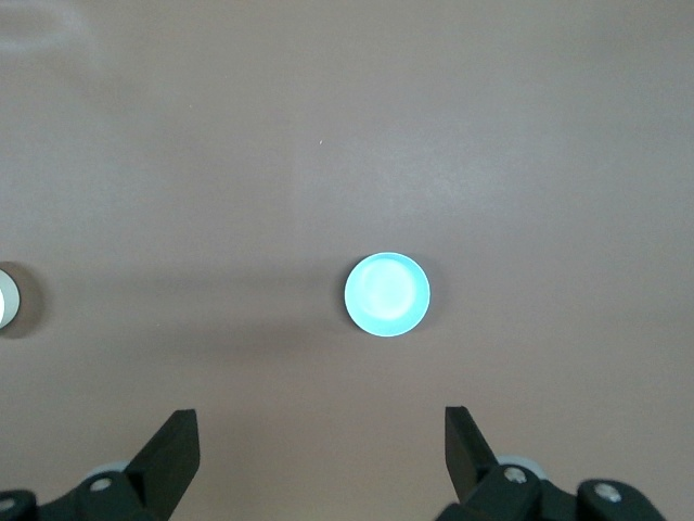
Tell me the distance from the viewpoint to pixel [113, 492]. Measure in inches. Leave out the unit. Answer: 4.0
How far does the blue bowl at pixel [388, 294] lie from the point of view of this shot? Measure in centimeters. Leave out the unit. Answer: 61.2
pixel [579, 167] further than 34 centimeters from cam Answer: Yes.
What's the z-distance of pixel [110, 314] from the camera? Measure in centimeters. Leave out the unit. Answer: 62.0
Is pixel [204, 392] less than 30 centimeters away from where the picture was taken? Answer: No.
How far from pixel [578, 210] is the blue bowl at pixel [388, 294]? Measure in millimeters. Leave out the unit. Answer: 302
